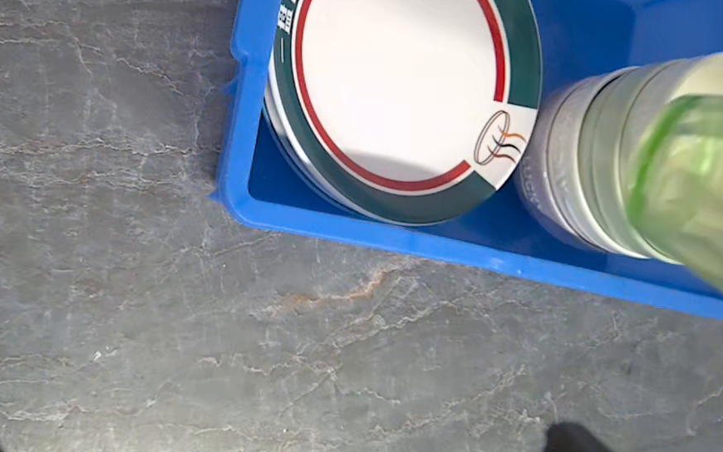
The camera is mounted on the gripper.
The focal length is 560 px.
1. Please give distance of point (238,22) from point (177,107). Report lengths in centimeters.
10.2
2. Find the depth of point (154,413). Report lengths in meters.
0.355
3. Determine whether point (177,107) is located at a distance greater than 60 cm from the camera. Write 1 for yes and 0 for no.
0
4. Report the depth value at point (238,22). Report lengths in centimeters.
26.6
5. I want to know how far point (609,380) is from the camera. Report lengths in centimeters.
52.5
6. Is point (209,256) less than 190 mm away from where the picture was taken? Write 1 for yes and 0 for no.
0
